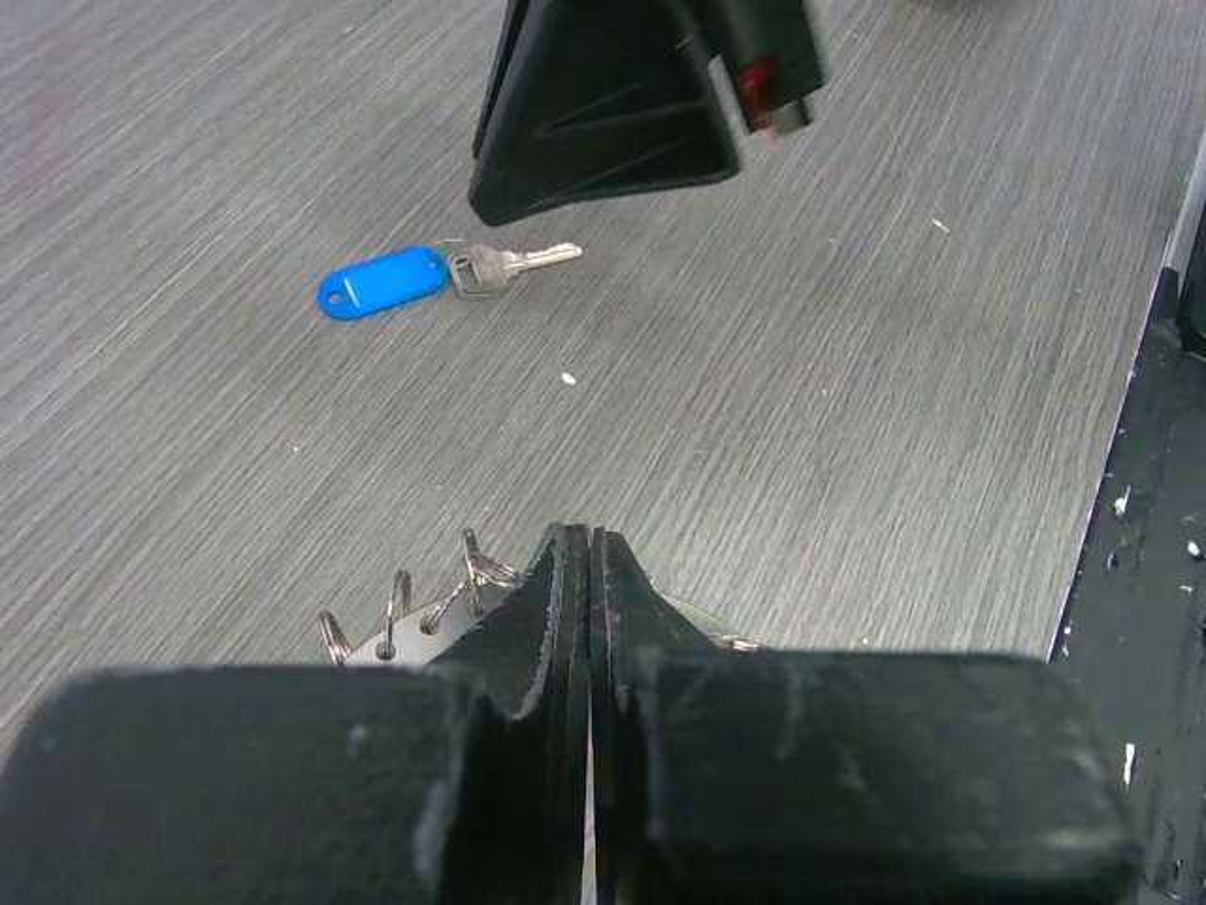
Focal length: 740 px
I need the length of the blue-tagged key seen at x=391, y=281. about 4.8 centimeters
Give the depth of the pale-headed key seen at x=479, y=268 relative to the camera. about 28.5 centimeters
